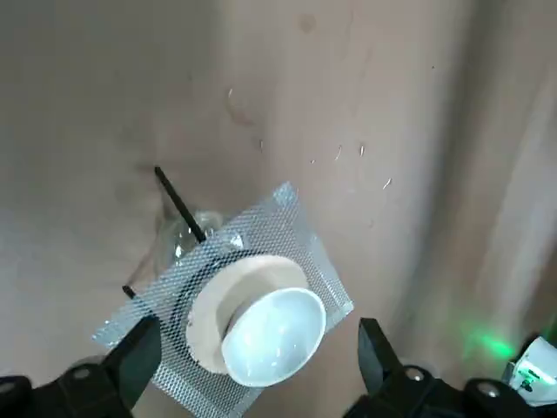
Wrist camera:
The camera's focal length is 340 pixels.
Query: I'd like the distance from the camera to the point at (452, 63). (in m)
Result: 0.415 m.
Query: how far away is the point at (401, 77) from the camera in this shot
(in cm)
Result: 37.9 cm.
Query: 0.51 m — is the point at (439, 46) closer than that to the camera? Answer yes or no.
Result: Yes.
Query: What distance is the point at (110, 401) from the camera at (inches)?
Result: 3.1 in.
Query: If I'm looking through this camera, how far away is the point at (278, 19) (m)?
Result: 0.287 m.
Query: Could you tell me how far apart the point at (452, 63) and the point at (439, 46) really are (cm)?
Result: 3.4 cm.
